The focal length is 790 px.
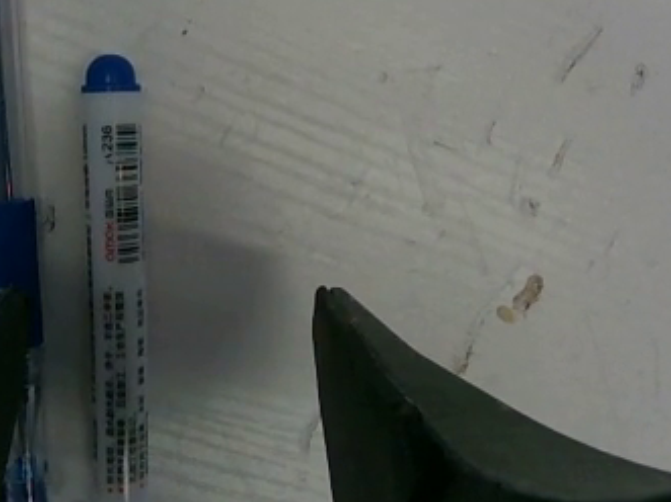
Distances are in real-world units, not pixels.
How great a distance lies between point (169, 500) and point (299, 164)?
0.077m

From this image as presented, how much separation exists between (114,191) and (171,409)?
5.1 centimetres

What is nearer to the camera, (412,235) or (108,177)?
(108,177)

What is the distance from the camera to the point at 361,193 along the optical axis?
170mm

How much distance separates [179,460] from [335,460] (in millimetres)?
56

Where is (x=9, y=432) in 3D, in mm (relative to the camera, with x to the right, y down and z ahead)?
(-53, 30, 126)

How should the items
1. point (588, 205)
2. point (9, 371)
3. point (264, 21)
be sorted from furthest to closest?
1. point (588, 205)
2. point (264, 21)
3. point (9, 371)

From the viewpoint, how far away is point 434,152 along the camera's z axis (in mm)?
173

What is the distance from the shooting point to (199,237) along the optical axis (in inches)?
6.41

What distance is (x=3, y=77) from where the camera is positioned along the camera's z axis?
0.144 m

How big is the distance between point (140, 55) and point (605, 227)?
0.359ft

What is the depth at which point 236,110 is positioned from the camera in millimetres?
160

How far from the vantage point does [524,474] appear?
0.073 metres

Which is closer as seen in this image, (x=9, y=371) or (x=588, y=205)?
(x=9, y=371)

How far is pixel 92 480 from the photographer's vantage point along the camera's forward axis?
0.545ft

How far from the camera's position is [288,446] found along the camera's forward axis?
0.579ft

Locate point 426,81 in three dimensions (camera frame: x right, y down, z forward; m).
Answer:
(0.019, -0.036, 0.169)

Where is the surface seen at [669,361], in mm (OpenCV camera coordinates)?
(76, 25, 197)

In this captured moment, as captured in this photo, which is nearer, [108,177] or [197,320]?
[108,177]

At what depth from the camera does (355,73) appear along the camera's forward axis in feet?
0.541

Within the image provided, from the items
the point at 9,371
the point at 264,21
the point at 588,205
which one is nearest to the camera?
the point at 9,371

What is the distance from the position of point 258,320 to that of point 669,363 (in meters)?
0.098

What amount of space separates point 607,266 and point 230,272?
0.281 feet
